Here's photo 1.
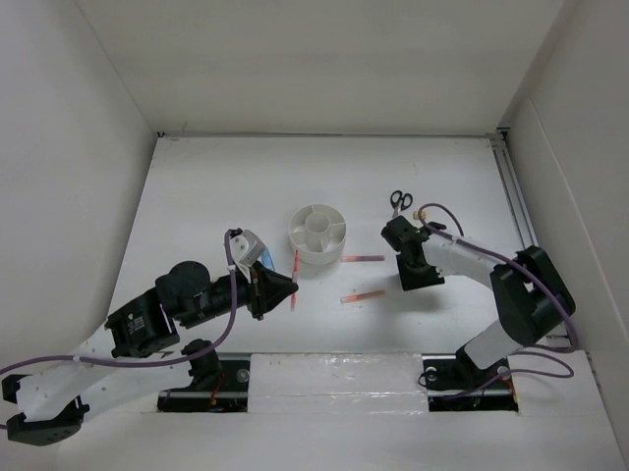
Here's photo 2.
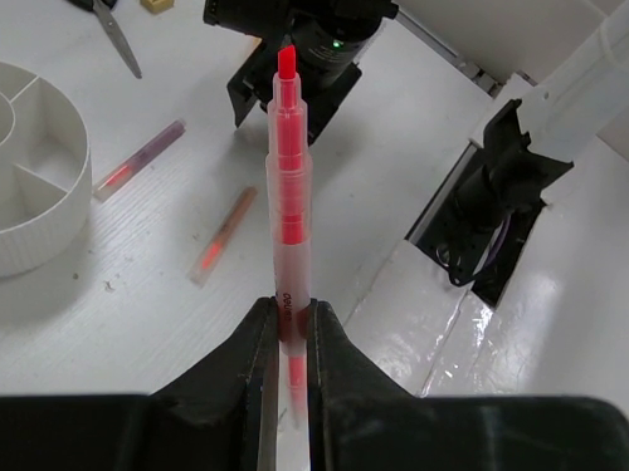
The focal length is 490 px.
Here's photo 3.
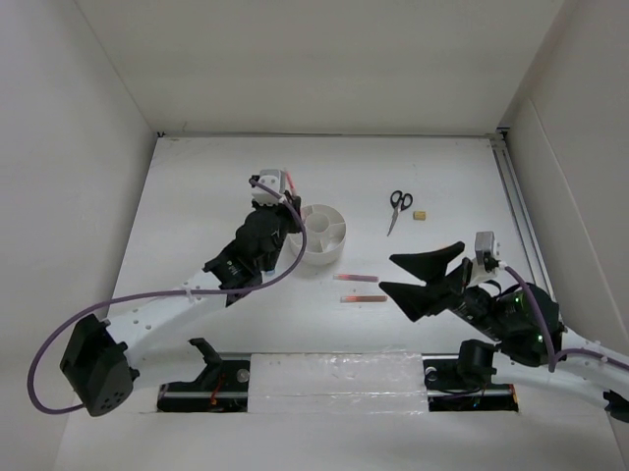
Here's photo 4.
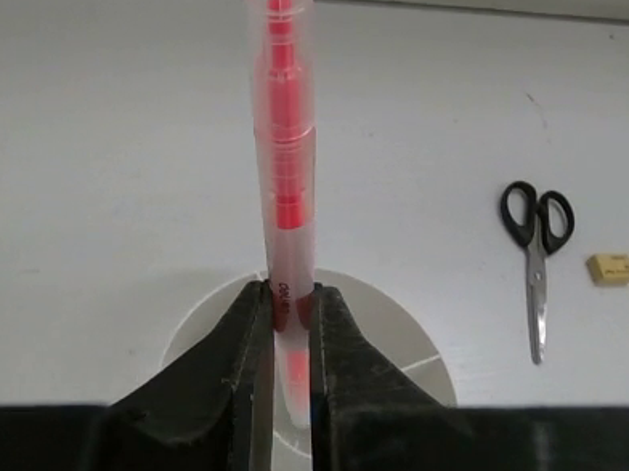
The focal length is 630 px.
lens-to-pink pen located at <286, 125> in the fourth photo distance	95mm
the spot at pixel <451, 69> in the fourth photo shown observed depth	587mm
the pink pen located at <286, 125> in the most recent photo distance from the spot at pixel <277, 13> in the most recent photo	19mm
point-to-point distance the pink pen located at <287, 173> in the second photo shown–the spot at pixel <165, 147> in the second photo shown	413mm
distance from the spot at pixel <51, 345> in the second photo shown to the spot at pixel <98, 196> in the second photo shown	138mm
